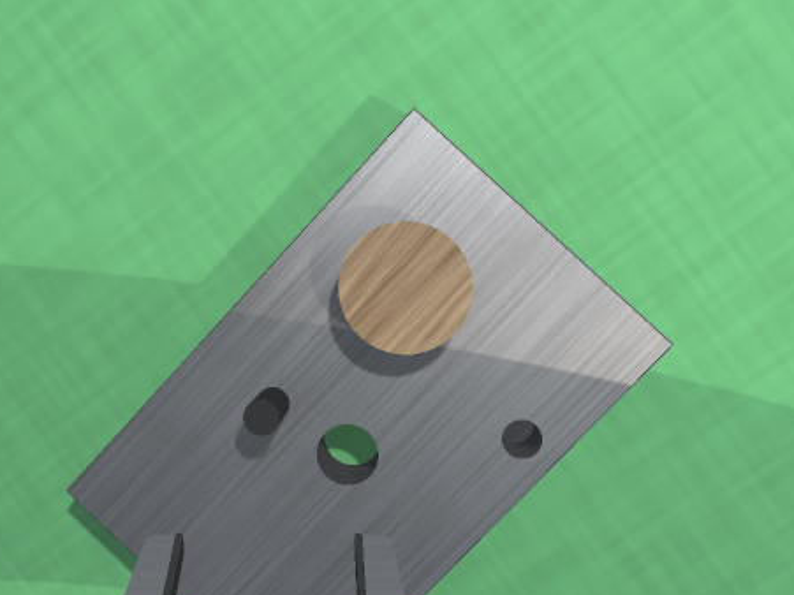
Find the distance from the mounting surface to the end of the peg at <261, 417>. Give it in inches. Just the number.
0.8
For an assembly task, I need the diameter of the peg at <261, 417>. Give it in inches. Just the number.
0.4
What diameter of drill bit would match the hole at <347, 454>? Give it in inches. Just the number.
0.6
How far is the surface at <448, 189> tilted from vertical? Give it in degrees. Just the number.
90
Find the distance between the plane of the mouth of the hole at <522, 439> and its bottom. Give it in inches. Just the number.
0.7
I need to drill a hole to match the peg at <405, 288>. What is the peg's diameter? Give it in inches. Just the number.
1.3
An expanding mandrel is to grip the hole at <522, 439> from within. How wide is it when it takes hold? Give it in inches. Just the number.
0.4
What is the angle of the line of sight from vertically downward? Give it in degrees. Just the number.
4
